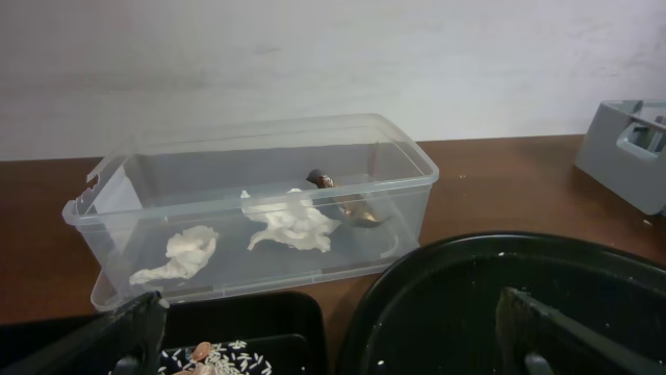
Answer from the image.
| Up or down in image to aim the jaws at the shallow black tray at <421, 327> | down |
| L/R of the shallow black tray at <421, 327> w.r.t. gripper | right |
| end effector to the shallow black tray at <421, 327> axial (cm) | 13.3 |
